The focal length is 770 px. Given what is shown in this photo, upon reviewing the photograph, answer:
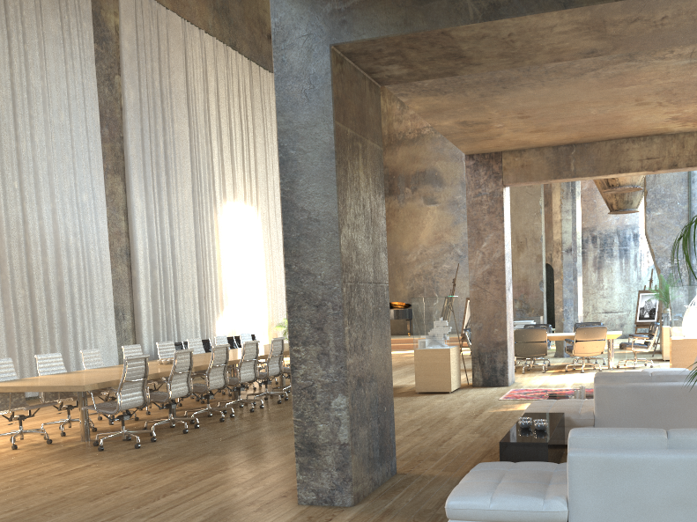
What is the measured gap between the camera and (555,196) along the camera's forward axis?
18586 millimetres

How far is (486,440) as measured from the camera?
7.84m

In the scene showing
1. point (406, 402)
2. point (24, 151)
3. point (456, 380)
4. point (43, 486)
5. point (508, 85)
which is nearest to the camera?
point (43, 486)

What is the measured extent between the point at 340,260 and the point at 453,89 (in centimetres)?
422

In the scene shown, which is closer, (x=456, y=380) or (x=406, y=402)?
(x=406, y=402)

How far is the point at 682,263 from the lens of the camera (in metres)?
17.8

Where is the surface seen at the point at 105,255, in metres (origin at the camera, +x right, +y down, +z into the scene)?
(-5.05, -0.08, 16.56)

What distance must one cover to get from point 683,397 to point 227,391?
8.27 metres

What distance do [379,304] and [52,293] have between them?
1035 centimetres

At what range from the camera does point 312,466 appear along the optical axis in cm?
558

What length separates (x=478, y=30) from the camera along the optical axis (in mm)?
5442

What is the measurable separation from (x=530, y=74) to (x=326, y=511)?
542cm

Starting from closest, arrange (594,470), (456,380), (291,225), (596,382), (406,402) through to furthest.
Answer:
(594,470) → (291,225) → (596,382) → (406,402) → (456,380)

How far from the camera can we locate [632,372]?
717 cm

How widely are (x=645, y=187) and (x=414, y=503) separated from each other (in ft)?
48.9

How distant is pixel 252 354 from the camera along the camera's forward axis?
445 inches

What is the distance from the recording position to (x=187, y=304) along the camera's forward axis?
63.4 feet

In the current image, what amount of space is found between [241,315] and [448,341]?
2471cm

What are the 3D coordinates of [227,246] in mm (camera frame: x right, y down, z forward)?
(-3267, -372, 21484)

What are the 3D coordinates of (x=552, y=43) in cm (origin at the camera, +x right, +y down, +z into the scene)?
(146, -153, 576)

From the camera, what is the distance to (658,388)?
6931 mm

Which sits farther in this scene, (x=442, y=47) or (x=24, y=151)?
(x=24, y=151)

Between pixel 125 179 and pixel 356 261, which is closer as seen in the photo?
pixel 356 261
